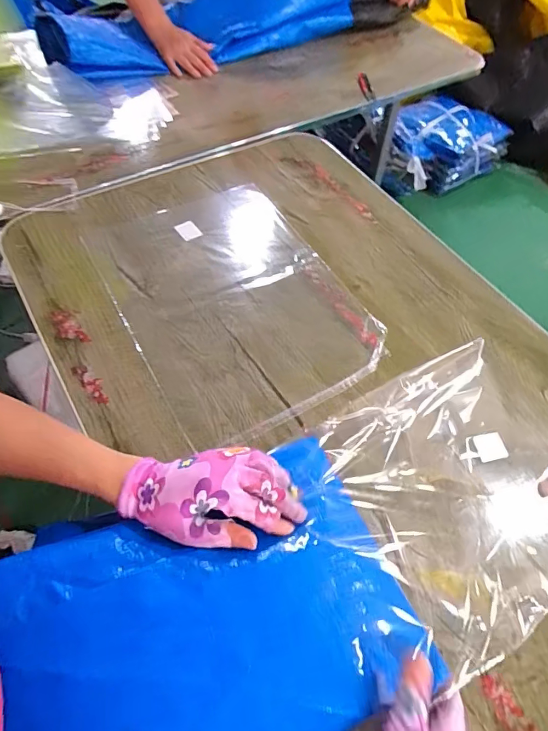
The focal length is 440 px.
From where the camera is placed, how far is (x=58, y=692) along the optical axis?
0.29 metres

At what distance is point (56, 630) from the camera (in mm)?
321

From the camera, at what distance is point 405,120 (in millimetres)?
1526

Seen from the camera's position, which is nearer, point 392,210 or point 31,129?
point 392,210

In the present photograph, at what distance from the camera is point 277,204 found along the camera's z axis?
0.74 metres

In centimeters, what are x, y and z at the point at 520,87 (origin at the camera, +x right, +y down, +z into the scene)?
(84.3, -94.1, 149.8)

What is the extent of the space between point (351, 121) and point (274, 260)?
93.0 cm

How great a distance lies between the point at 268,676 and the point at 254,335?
396mm

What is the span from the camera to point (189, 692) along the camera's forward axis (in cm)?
29.1

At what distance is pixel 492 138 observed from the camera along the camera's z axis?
4.743 ft

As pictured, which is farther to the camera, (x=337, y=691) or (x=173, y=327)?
(x=173, y=327)

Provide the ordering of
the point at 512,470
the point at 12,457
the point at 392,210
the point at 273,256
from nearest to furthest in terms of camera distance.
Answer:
the point at 12,457
the point at 512,470
the point at 273,256
the point at 392,210

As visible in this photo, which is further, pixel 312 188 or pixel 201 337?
pixel 312 188

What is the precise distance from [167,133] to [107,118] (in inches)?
4.38

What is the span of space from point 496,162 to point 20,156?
1555 millimetres

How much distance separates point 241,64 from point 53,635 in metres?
1.15

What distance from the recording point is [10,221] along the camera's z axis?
711 mm

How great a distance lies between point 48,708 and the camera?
0.29 metres

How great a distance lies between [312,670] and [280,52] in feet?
4.02

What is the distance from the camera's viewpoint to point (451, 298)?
0.64 m

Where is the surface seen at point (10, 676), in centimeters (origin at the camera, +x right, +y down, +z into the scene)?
(-18.2, 21.6, 30.0)

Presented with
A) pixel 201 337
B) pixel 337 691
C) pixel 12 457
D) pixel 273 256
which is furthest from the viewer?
pixel 273 256

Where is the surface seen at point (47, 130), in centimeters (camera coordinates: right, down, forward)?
(-43.2, -44.9, 87.7)
